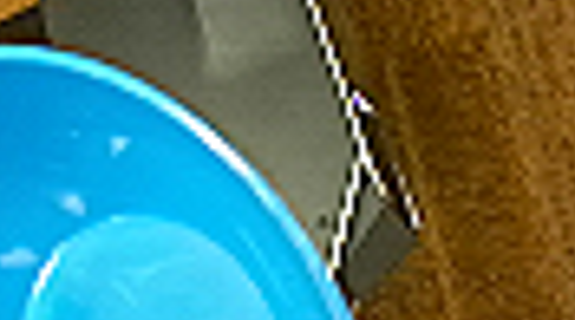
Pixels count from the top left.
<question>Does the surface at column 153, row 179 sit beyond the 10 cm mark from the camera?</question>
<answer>Yes</answer>
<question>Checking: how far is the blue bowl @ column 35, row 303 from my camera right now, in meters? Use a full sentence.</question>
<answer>Measured from the camera, the blue bowl @ column 35, row 303 is 0.189 m away.</answer>
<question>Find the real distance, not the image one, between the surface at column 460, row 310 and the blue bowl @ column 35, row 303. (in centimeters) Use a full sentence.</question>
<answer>Measured point to point, the surface at column 460, row 310 and the blue bowl @ column 35, row 303 are 58.3 cm apart.</answer>
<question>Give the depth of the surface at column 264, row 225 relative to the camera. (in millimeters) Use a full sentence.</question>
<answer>Relative to the camera, the surface at column 264, row 225 sits at a depth of 151 mm.</answer>
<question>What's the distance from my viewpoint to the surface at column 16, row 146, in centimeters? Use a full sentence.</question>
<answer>In camera coordinates, the surface at column 16, row 146 has a depth of 16.9 cm.</answer>
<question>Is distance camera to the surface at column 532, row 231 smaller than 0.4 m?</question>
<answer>No</answer>
